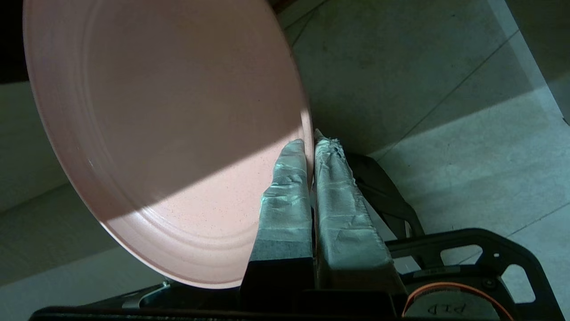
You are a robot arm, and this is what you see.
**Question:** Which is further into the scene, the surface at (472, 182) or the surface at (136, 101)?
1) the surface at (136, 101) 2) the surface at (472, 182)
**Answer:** 2) the surface at (472, 182)

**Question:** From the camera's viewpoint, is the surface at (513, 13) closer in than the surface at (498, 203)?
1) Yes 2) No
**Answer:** 1) Yes

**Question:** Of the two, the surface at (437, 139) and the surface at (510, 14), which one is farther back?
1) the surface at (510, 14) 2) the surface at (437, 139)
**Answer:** 2) the surface at (437, 139)

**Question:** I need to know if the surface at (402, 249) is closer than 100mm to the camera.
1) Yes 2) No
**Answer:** 2) No

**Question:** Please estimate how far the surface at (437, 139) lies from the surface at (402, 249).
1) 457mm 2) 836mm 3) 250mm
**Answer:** 1) 457mm

